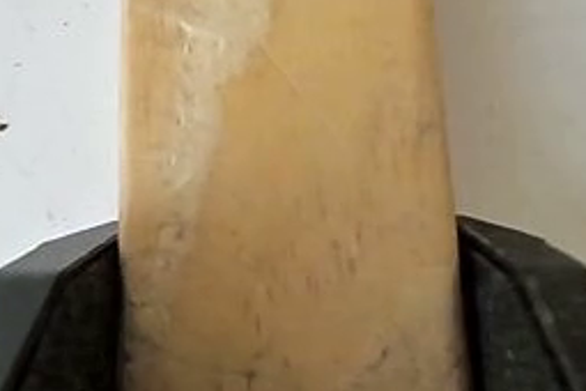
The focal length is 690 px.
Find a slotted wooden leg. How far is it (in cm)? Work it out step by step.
Position in the image: (279, 104)
Edge pixels: (122, 147), (444, 147)
Size in the image = 444 - 122 = 322 px
Physical size: about 3.9 cm
Distance from the camera = focal length * physical size / size in the image = 690 * 3.9 / 322 = 8.4 cm
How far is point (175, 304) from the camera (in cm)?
8.0
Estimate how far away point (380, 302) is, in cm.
7.7
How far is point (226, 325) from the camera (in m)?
0.08
